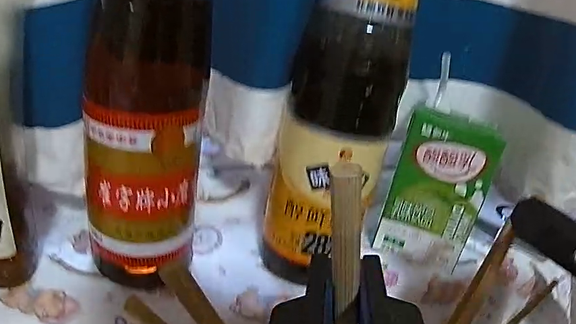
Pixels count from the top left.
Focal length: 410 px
To move the red-capped bottle located at 148,57 away from the middle of the image, do I slide it right or left? Format: JSON -> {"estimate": "left"}
To put the yellow-capped dark bottle located at 350,69 on the opposite side of the red-capped bottle located at 148,57 in the camera's view, should it be moved right or left? Format: JSON -> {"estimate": "left"}
In a per-half count of items, which half's total, right or left, does the small green carton located at 451,154 not add to? Format: JSON -> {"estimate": "left"}
With the camera held level facing south, which way from centre lies the small green carton located at 451,154, west or east? Format: JSON -> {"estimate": "west"}
